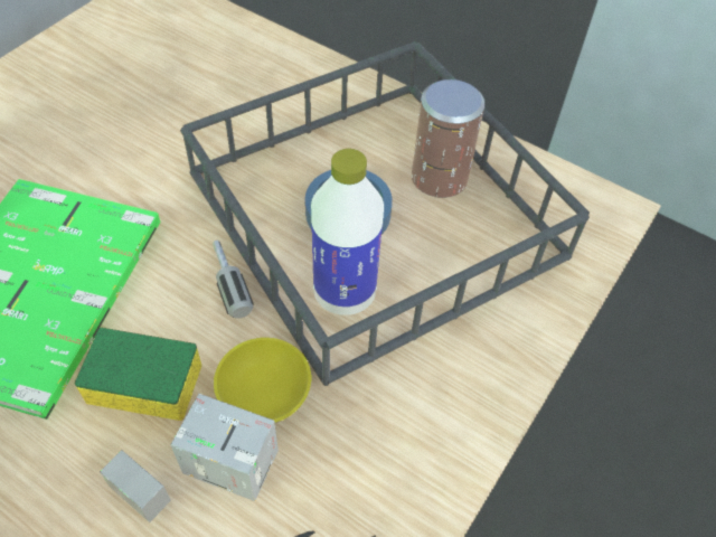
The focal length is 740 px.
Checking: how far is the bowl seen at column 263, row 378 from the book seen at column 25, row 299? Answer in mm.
251 mm or so.

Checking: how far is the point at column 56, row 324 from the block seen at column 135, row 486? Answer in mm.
198 mm or so.

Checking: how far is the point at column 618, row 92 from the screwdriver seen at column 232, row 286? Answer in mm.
1434 mm or so.

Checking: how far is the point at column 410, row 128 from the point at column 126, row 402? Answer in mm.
472 mm or so.

